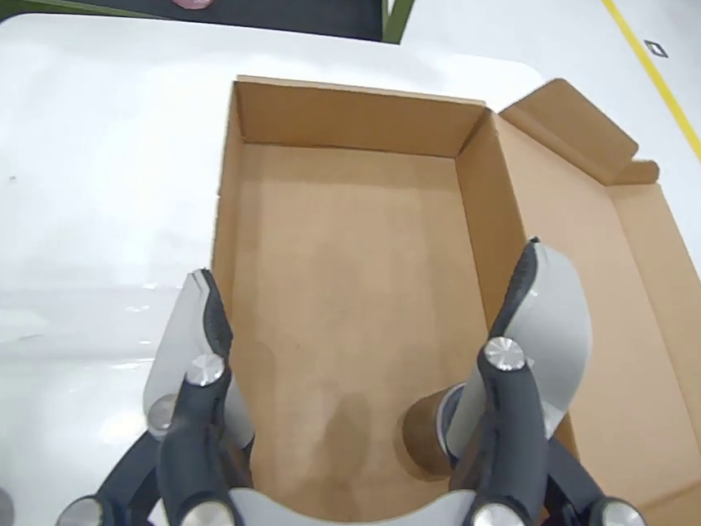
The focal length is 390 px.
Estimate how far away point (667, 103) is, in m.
1.659
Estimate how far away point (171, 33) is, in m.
0.391
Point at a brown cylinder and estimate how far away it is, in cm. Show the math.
Location: (426, 451)
Endpoints: (425, 396), (426, 472)
Apparent span = sqrt((426 - 425)^2 + (472 - 396)^2) = 76 px
Physical span: about 5.1 cm
Distance from the camera = focal length * physical span / apparent span = 390 * 5.1 / 76 = 26.2 cm
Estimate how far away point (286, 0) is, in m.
0.737
